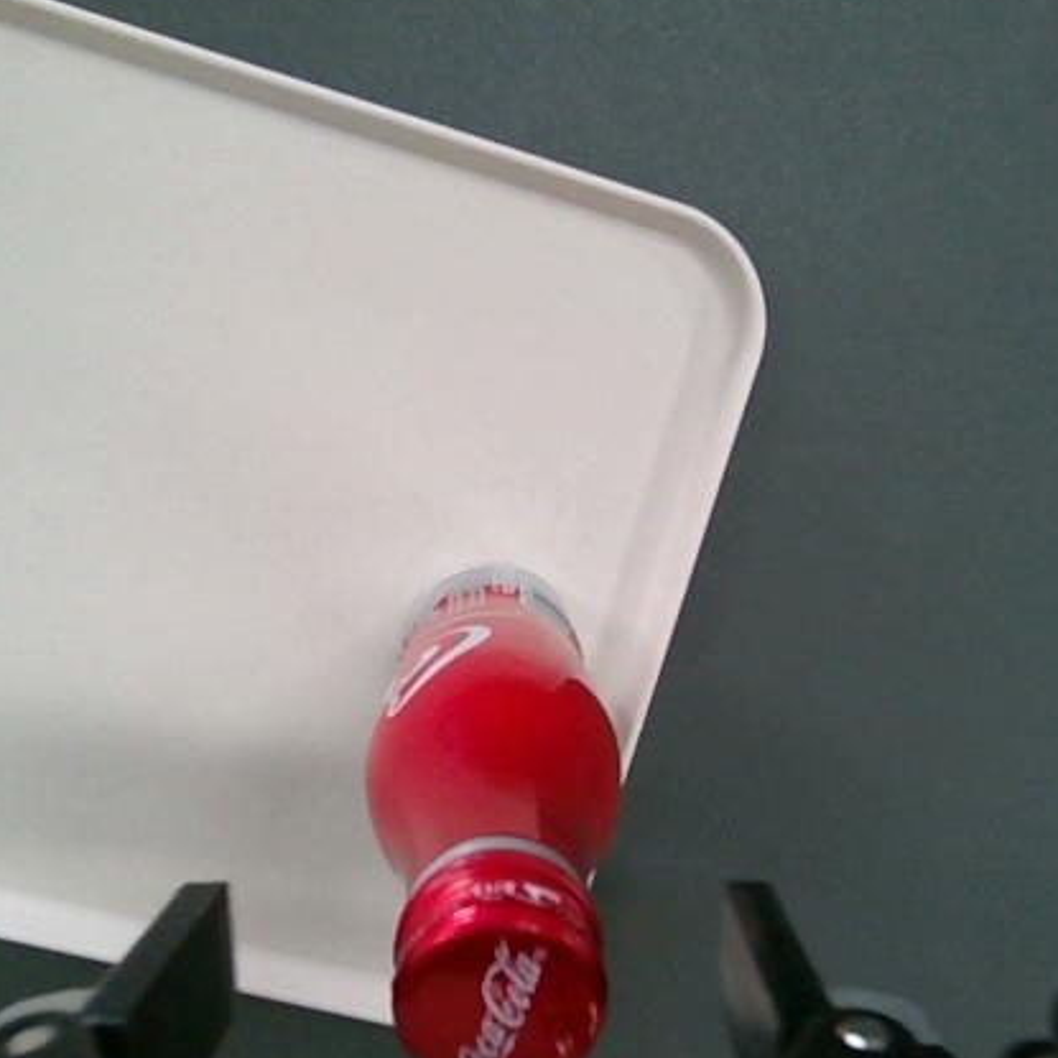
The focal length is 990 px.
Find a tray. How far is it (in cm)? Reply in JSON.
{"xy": [82, 549], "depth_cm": 28.0}
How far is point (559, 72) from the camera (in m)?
0.271
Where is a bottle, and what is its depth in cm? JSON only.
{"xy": [493, 766], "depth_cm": 17.5}
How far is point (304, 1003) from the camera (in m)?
0.303
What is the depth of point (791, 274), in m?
0.286
